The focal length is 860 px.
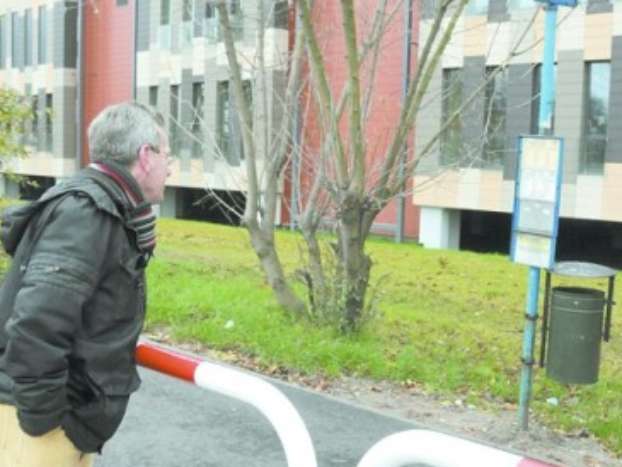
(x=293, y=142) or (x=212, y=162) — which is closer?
(x=293, y=142)

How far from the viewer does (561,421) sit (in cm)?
633

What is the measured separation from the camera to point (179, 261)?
14.4 meters

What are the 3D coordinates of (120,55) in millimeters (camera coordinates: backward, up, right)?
(-30628, 6369, -6827)

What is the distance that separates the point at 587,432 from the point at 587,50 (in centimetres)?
1427

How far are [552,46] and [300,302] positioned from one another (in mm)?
3904

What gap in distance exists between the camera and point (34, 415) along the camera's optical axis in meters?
2.33

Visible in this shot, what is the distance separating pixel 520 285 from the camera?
13.8 metres

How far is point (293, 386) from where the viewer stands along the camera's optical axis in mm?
7047

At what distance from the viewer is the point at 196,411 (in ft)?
20.1

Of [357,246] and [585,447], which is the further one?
[357,246]

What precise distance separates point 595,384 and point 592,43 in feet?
43.1

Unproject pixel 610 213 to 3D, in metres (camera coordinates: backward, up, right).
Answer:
(-18.60, 0.42, 6.40)

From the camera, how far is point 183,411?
20.1 feet

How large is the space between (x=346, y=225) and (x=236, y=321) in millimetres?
1735

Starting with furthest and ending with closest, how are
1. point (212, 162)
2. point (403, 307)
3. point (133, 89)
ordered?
point (133, 89) > point (212, 162) > point (403, 307)

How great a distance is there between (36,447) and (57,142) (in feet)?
104

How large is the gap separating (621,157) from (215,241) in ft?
29.4

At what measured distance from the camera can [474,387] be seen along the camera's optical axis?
7303mm

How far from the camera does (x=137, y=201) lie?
8.34ft

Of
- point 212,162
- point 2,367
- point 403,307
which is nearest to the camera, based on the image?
point 2,367

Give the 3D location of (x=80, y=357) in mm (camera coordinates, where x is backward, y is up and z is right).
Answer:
(-2396, -345, -643)

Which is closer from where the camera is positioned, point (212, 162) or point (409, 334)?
point (409, 334)
